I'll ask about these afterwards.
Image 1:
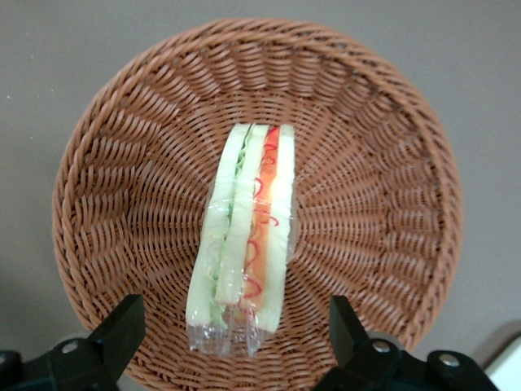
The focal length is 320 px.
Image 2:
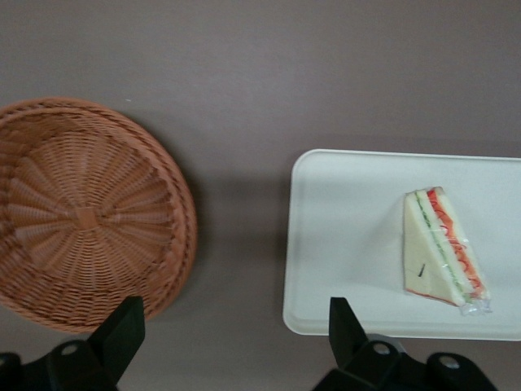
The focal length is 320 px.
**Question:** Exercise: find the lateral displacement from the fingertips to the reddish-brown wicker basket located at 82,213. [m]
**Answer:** 0.220 m to the left

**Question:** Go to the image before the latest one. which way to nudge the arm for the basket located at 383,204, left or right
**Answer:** right

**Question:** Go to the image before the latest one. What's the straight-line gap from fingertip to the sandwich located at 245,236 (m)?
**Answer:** about 0.034 m

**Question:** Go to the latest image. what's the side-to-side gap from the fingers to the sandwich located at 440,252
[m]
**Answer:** 0.219 m to the right

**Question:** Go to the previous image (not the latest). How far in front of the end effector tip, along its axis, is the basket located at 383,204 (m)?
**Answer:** about 0.110 m

